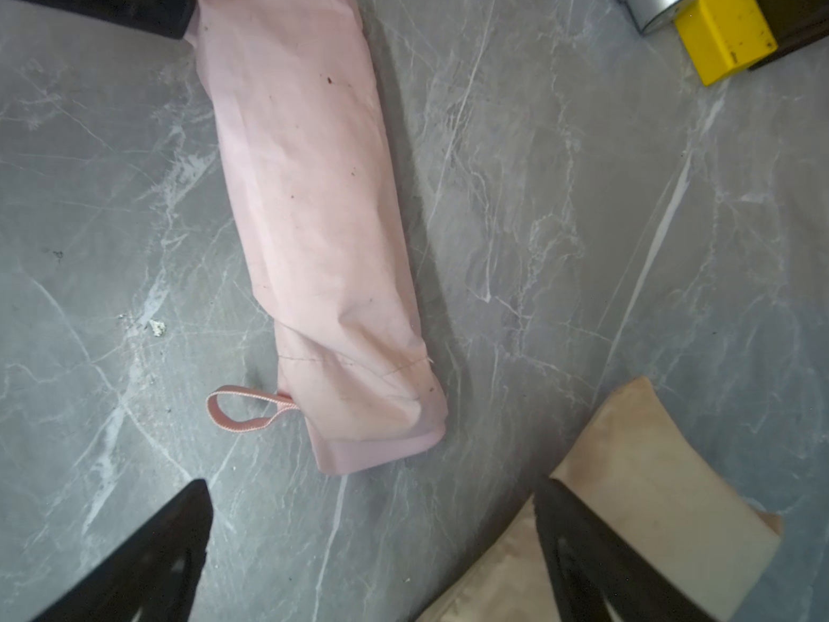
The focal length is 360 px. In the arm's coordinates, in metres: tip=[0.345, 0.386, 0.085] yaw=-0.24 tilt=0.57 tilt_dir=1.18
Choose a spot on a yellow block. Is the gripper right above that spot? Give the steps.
Yellow block: at (724, 31)
Where the gripper would land: (367, 445)
Offset right in the image ≈ 0.178 m
Offset up in the image ≈ 0.184 m
Image right, in the arm's axes = (cos(yaw), sin(yaw)) = (cos(-0.24), sin(-0.24)) = (0.971, -0.238)
Image up, in the arm's axes = (-sin(yaw), cos(yaw)) = (0.238, 0.971)
Move = offset right * image right + offset up * image up = 0.178 * (0.971, -0.238) + 0.184 * (0.238, 0.971) = (0.217, 0.136) m
New position = tip + move = (0.345, 0.386) + (0.217, 0.136) = (0.562, 0.522) m
Length of the move = sqrt(0.217^2 + 0.136^2) = 0.256 m
Lined up (within 0.02 m)? 0.256 >= 0.02, so no
